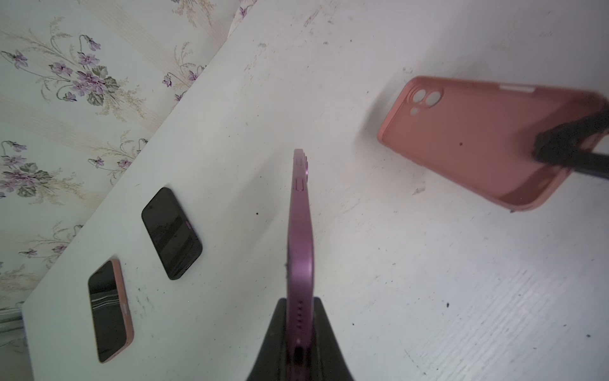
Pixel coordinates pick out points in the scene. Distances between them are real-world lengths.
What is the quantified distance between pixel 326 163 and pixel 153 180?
356 mm

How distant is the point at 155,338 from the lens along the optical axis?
34.3cm

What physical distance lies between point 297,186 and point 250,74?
1.256ft

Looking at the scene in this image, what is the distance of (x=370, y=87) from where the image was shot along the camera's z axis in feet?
1.04

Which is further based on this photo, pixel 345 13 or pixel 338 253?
pixel 345 13

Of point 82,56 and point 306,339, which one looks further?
point 82,56

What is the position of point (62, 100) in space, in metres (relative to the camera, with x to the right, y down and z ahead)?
(-0.418, -0.144, 0.375)

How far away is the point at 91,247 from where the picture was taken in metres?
0.45

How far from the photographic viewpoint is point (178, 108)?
0.46 metres

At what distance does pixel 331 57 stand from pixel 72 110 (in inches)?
18.66

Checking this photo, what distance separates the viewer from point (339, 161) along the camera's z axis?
1.006 ft

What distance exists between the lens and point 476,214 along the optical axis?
0.24 meters

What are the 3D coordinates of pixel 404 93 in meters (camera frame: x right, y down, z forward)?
(0.113, -0.095, 0.232)

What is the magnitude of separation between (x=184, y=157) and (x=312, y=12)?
0.35 metres

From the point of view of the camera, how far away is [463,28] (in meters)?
0.29

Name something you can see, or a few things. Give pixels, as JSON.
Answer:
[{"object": "purple phone", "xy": [300, 237]}]

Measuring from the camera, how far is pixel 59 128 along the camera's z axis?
1.282 feet

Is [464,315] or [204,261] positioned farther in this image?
[204,261]
